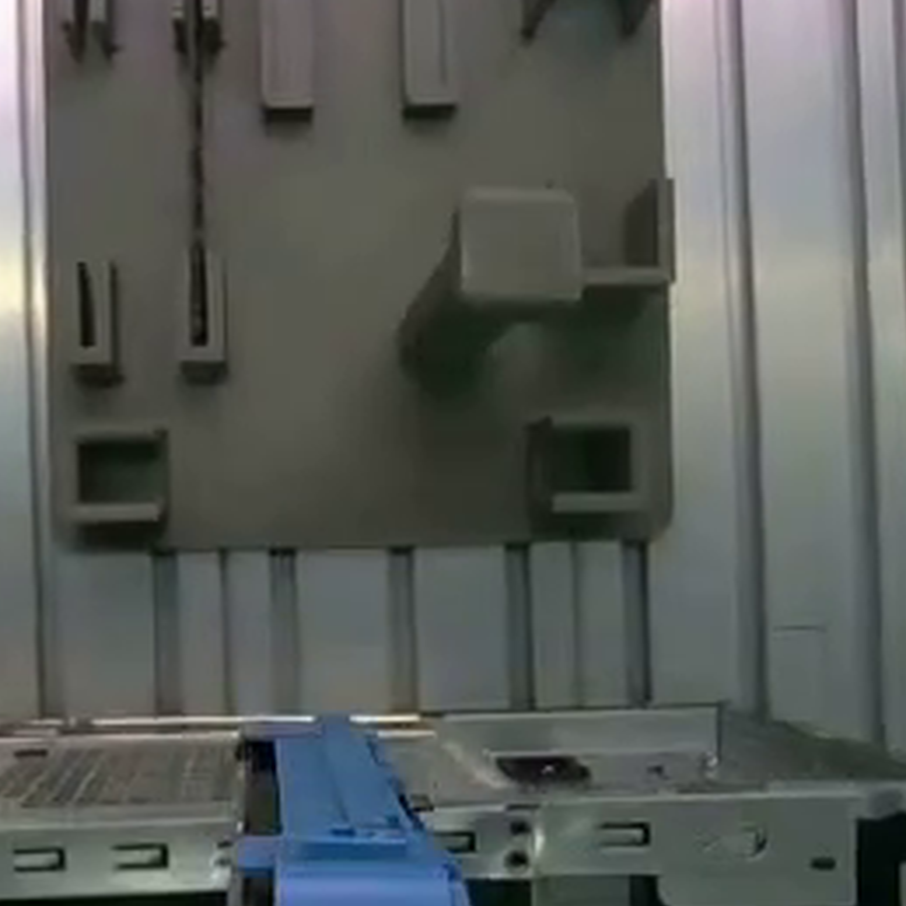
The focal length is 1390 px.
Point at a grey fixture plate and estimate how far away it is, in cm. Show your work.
Location: (292, 85)
Edge pixels: (50, 224), (669, 211)
Apparent span = sqrt((669 - 50)**2 + (224 - 211)**2) = 619 px
Physical span ~ 20.1 cm
Distance = focal length * physical span / apparent span = 1390 * 20.1 / 619 = 45.1 cm
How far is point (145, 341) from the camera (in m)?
0.466
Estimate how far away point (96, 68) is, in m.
0.468
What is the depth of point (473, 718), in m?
0.457
